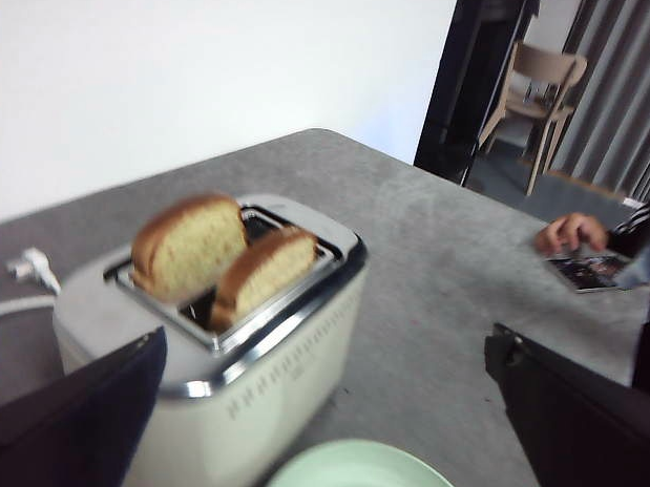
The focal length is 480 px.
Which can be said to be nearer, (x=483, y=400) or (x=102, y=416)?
(x=102, y=416)

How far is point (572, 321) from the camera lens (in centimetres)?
69.4

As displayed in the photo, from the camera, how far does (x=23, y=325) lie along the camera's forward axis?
21.66 inches

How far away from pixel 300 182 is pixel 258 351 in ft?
2.15

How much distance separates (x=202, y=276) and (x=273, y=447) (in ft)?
0.55

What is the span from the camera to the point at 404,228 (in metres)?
0.85

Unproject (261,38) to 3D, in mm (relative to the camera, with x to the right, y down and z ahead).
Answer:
(-123, -403, 941)

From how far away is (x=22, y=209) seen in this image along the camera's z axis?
717mm

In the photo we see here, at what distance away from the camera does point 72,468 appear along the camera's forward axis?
0.09m

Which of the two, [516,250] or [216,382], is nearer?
[216,382]

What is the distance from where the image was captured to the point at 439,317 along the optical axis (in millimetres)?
660

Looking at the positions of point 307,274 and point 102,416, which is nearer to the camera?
point 102,416

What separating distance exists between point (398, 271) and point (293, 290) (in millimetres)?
388

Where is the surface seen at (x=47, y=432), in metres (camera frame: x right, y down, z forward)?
(-0.048, 0.033, 0.083)

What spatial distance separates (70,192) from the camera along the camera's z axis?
769mm

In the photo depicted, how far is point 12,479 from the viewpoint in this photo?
7.5cm

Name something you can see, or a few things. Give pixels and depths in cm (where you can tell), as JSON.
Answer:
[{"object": "toaster", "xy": [228, 360], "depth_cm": 31.3}, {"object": "chair", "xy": [546, 65]}]

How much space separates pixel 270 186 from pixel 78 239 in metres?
0.35
